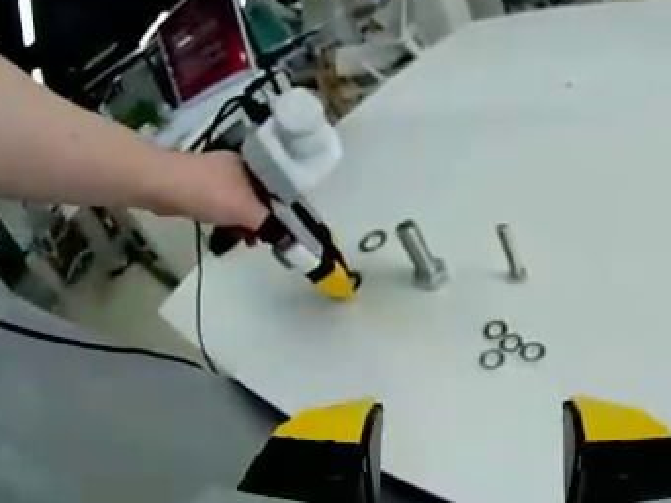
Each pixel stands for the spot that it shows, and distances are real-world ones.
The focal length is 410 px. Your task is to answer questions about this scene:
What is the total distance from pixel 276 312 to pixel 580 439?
1.378 feet

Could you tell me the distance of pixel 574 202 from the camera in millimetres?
357

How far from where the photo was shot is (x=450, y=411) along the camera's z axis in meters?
0.277

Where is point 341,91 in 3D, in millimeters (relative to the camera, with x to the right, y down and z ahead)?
(2, -1027, 2553)

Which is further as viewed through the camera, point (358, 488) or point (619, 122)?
point (619, 122)

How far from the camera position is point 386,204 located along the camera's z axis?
52.7 cm

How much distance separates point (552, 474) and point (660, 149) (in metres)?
0.361

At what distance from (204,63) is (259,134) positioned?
2.188 feet

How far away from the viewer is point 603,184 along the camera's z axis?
34.9 centimetres

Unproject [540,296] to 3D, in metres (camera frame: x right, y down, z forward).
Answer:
(0.164, 0.039, 0.304)

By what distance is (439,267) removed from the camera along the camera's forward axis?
14.72 inches

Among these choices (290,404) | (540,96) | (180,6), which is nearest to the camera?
(290,404)

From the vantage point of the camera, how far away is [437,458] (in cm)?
25.6

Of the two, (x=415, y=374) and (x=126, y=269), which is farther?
(x=126, y=269)

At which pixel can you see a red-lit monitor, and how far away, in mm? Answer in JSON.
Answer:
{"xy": [204, 36], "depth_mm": 800}

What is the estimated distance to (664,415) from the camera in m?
0.182

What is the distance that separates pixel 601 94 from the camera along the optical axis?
18.52 inches

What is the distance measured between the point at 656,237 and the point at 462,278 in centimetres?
18.1
